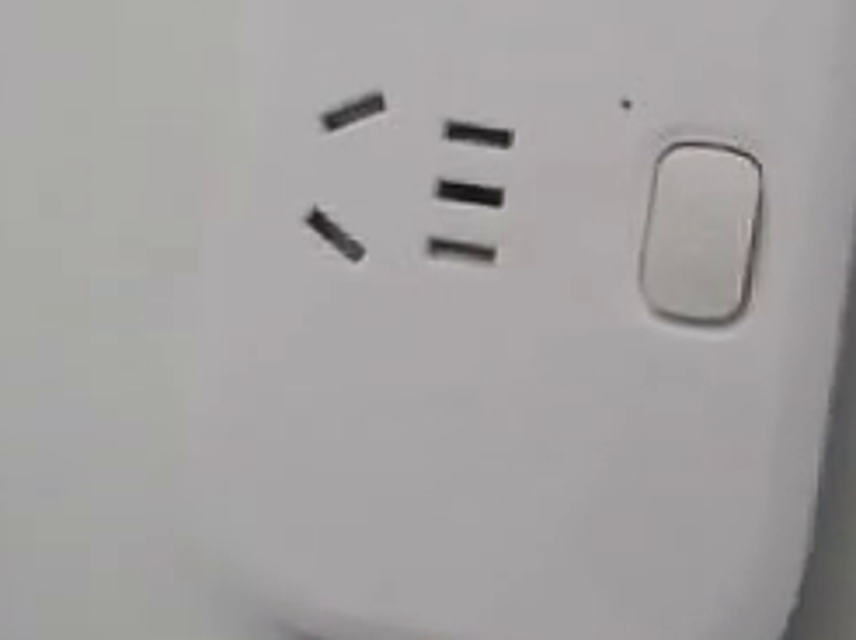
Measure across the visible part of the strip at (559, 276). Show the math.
True size ≈ 6.9 cm
Opposite edges: (206, 231), (844, 313)
Size in pixels = √((844 − 206)² + (313 − 231)²) = 643 px
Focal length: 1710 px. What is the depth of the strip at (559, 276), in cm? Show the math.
Distance = focal length × true size ÷ size in pixels = 1710 × 6.9 ÷ 643 = 18.3 cm
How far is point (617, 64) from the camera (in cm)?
17.8
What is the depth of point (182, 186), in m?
0.222
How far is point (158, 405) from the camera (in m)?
0.222
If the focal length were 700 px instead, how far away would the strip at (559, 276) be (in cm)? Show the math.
Distance = focal length × true size ÷ size in pixels = 700 × 6.9 ÷ 643 = 7.5 cm
